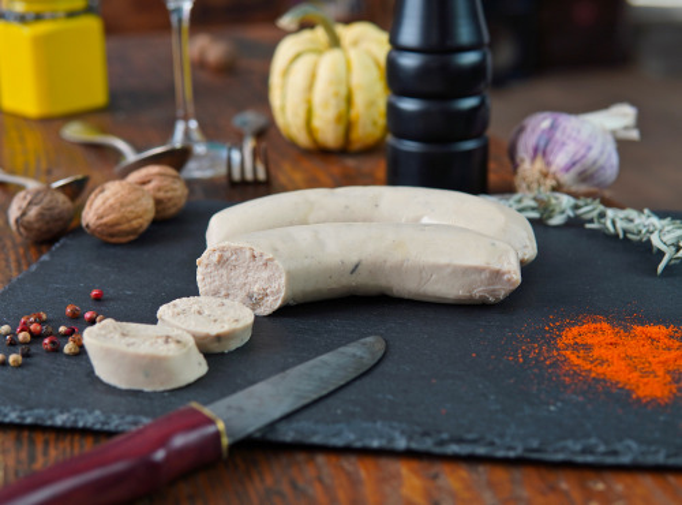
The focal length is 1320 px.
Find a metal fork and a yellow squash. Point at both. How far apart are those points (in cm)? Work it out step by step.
Metal fork: at (248, 149), depth ~ 77.7 cm
Yellow squash: at (329, 82), depth ~ 80.8 cm
Offset in the image plane ~ 6.4 cm
Depth offset = 80.8 - 77.7 = 3.1 cm
Total distance = sqrt(offset in the image plane**2 + depth offset**2) = sqrt(6.4**2 + 3.1**2) = 7.1 cm
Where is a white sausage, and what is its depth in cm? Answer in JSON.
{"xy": [375, 213], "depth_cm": 64.5}
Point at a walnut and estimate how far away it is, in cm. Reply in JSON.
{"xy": [117, 212], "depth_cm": 66.5}
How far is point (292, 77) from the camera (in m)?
0.820
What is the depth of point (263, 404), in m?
0.521
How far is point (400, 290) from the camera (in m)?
0.604
